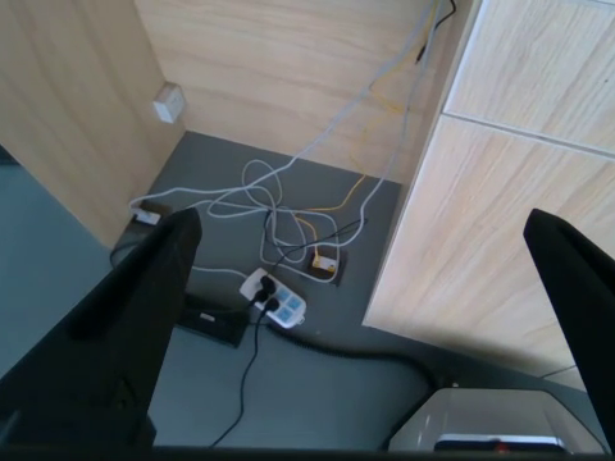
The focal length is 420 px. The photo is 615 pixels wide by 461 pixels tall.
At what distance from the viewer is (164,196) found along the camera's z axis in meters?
1.22

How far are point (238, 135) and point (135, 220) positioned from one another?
374 mm

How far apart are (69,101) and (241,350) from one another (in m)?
0.65

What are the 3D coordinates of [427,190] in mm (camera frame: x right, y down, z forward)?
(146, -49, 512)

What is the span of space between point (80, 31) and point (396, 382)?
1.01 m

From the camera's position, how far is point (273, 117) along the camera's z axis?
115.9 centimetres

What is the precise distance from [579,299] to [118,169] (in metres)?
1.14

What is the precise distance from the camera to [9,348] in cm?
102.9

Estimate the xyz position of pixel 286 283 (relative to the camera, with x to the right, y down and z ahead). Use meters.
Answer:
(-0.051, 0.136, 1.104)

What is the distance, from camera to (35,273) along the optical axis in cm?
112.2

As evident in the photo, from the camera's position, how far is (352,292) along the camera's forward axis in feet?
3.58

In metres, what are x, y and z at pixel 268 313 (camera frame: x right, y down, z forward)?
(-0.093, 0.203, 1.060)

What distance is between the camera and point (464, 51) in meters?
0.35

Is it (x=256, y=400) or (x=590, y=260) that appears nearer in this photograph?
(x=590, y=260)

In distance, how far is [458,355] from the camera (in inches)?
40.30

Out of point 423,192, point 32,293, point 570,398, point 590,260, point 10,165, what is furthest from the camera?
point 10,165

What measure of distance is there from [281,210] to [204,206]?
214mm

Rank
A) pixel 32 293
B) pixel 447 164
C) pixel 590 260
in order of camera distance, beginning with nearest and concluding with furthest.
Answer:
pixel 590 260 < pixel 447 164 < pixel 32 293

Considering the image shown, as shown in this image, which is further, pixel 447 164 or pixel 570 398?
pixel 570 398

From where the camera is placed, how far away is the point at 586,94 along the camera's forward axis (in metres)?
0.34

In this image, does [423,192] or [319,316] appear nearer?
[423,192]

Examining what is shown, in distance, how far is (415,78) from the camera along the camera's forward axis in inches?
36.00

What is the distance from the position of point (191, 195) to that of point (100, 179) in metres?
0.24
